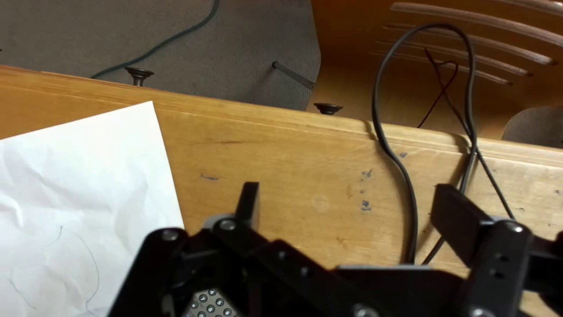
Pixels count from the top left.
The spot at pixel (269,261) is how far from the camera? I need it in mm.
In camera coordinates, the spot at pixel (269,261) has a depth of 89 mm.
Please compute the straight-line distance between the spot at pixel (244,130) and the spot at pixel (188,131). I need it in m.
The vector from the spot at pixel (244,130) to the spot at pixel (188,131) has a length of 0.046 m.
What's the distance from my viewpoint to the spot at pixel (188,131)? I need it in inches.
In camera coordinates, the spot at pixel (188,131) has a depth of 10.3 in.
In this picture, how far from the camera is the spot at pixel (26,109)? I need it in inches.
In this image, the depth of the spot at pixel (26,109) is roughly 10.5 in.
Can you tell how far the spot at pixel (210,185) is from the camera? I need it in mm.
The distance between the lens and the spot at pixel (210,185) is 268 mm.
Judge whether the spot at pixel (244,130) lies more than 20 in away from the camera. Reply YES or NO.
NO
